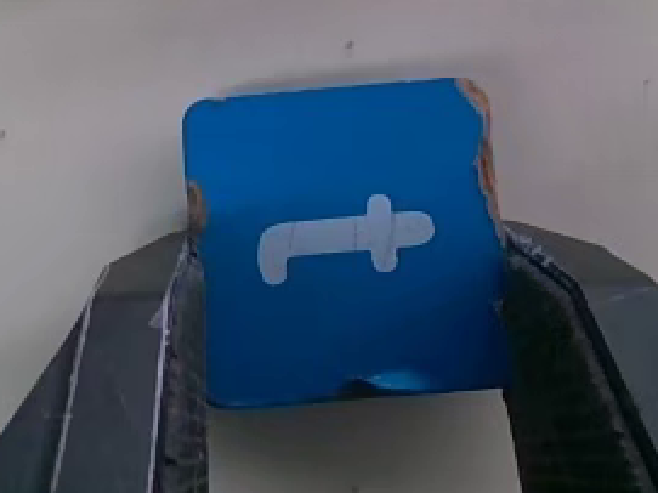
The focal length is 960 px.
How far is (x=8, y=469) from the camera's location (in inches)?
2.54

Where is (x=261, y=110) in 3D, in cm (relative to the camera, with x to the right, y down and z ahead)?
(-0.7, -1.4, 9.7)

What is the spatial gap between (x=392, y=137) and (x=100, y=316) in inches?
1.43

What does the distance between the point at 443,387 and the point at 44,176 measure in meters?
0.050

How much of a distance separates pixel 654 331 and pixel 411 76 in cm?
4.9

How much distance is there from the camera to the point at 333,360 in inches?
3.62

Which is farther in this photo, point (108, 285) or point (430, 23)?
point (430, 23)

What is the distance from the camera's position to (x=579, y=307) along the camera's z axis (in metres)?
0.077

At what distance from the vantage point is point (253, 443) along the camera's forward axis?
0.104m

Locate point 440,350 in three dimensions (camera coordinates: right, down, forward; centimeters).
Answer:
(1.0, 1.0, 9.2)

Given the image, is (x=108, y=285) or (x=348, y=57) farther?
(x=348, y=57)

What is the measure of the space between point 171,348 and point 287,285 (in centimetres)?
2.2

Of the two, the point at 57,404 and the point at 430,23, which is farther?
the point at 430,23

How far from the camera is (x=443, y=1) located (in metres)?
0.113

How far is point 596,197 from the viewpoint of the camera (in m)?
0.112

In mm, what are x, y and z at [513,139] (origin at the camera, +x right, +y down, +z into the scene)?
(21, -12, 112)

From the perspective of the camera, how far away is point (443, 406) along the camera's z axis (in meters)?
0.107

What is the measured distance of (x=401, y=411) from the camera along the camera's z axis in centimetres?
10.6

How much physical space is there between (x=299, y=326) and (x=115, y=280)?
0.019 metres

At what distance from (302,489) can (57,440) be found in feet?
0.137

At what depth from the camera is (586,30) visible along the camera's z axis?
11.4cm
